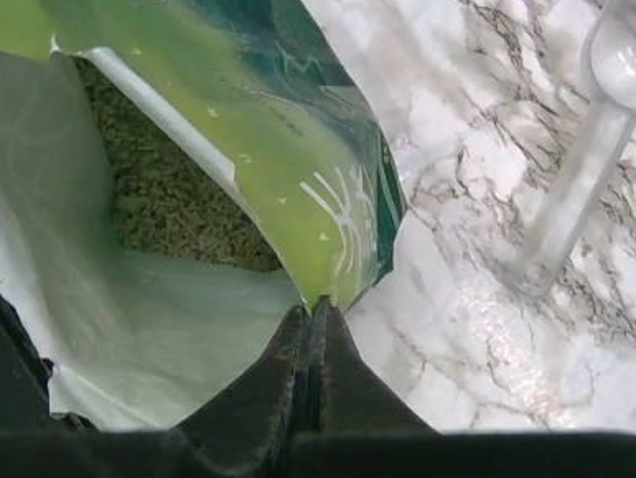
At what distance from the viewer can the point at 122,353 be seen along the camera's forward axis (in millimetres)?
169

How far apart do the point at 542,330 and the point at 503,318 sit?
2.4 cm

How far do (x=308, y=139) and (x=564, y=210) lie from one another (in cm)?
20.7

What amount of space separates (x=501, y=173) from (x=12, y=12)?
302 millimetres

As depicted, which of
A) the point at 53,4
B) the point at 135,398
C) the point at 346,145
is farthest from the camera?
the point at 346,145

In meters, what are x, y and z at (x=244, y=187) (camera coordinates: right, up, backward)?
(-0.016, 0.012, -0.145)

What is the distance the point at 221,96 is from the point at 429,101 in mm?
231

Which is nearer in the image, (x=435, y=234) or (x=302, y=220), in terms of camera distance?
(x=302, y=220)

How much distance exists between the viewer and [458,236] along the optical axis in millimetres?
375

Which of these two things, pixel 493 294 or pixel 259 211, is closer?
pixel 259 211

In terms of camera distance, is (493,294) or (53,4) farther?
(493,294)

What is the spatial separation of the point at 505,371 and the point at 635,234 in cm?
11.1

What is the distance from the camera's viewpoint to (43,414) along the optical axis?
385 mm

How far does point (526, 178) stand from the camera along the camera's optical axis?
375 millimetres

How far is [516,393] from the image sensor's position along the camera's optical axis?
1.221ft

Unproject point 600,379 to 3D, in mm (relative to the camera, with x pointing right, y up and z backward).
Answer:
(165, -82, -370)

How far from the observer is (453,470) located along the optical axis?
33mm

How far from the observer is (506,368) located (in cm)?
37.3

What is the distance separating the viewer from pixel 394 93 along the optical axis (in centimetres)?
37.9

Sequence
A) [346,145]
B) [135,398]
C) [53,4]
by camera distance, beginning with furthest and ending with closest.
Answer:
[346,145] → [135,398] → [53,4]

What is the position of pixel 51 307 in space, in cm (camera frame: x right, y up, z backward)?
(-6.3, -1.6, -15.6)

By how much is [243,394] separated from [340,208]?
0.091 meters

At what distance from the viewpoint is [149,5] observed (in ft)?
0.582
